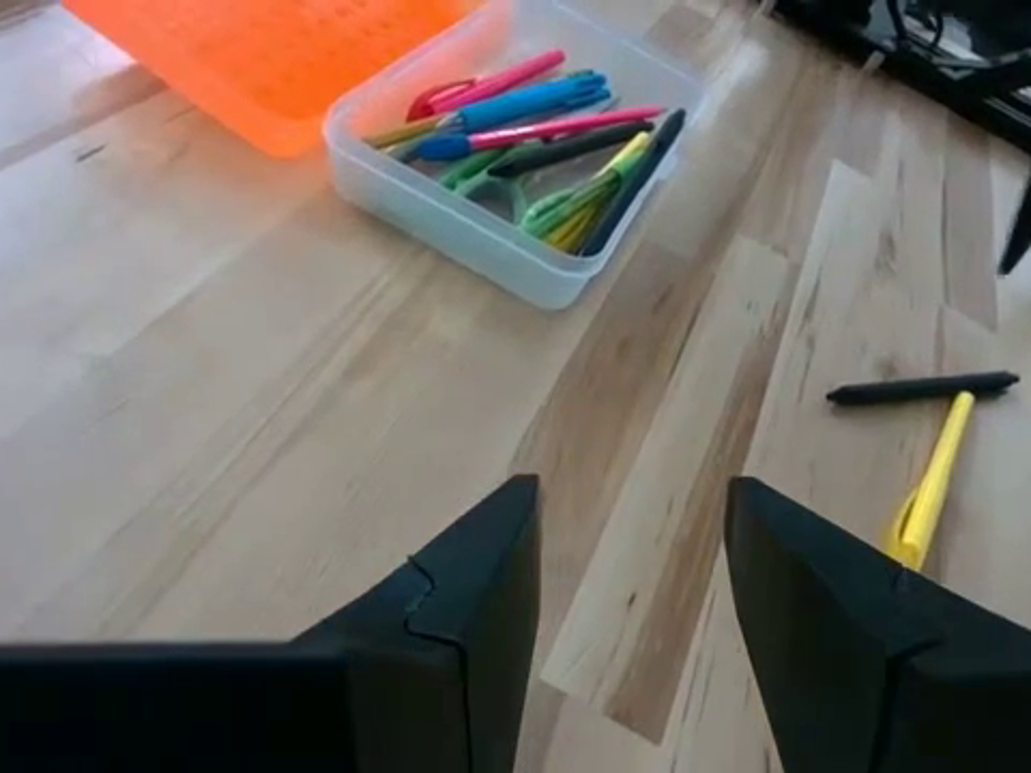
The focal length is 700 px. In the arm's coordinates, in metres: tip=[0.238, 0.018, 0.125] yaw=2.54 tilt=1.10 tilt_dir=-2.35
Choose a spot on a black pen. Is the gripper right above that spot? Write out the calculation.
Black pen: at (669, 132)
Where the gripper would land: (471, 736)
Error right in the picture ≈ 0.067 m
Error up in the picture ≈ 0.300 m
Picture right, in the arm's axes = (cos(yaw), sin(yaw)) = (cos(2.54), sin(2.54)) = (-0.824, 0.566)
Picture up, in the arm's axes = (-sin(yaw), cos(yaw)) = (-0.566, -0.824)
Move = error right * picture right + error up * picture up = 0.067 * (-0.824, 0.566) + 0.300 * (-0.566, -0.824) = (-0.225, -0.209) m
Target = tip + move = (0.238, 0.018) + (-0.225, -0.209) = (0.013, -0.191) m
Distance to move = sqrt((-0.225)^2 + (-0.209)^2) = 0.307 m
Lined up (within 0.02 m)? 0.307 >= 0.02, so no
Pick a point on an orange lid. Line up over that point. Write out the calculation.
Orange lid: at (263, 61)
Where the gripper would land: (471, 736)
Error right in the picture ≈ -0.139 m
Error up in the picture ≈ 0.280 m
Picture right, in the arm's axes = (cos(yaw), sin(yaw)) = (cos(2.54), sin(2.54)) = (-0.824, 0.566)
Picture up, in the arm's axes = (-sin(yaw), cos(yaw)) = (-0.566, -0.824)
Move = error right * picture right + error up * picture up = -0.139 * (-0.824, 0.566) + 0.280 * (-0.566, -0.824) = (-0.044, -0.309) m
Target = tip + move = (0.238, 0.018) + (-0.044, -0.309) = (0.194, -0.291) m
Distance to move = sqrt((-0.044)^2 + (-0.309)^2) = 0.312 m
Already lined up (within 0.02 m)? 0.312 >= 0.02, so no
